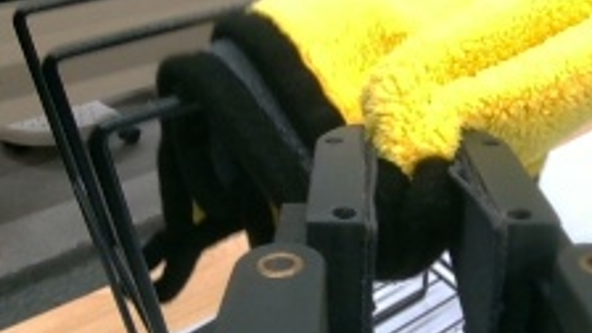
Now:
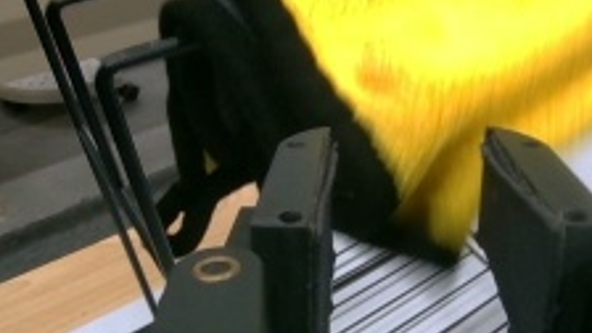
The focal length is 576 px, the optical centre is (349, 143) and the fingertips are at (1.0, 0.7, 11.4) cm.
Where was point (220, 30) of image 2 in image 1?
[224, 92]
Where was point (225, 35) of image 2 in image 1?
[230, 97]
